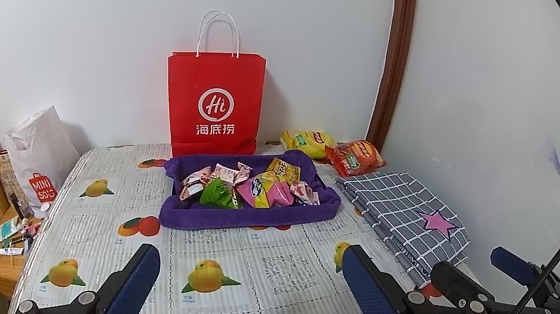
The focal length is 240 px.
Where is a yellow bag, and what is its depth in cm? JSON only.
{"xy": [313, 143], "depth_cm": 69.9}
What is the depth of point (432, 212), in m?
0.49
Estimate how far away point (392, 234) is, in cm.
42.0
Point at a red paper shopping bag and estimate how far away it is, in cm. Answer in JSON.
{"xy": [214, 90], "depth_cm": 53.8}
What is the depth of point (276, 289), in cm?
33.6
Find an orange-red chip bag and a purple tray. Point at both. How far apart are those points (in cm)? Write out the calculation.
Orange-red chip bag: at (357, 157), depth ≈ 64.4 cm
Purple tray: at (183, 215), depth ≈ 41.3 cm
Difference across the image ≈ 43.9 cm
Depth difference = 64.4 - 41.3 = 23.1 cm
Total distance = sqrt(difference across the image^2 + depth difference^2) = sqrt(43.9^2 + 23.1^2) = 49.6 cm
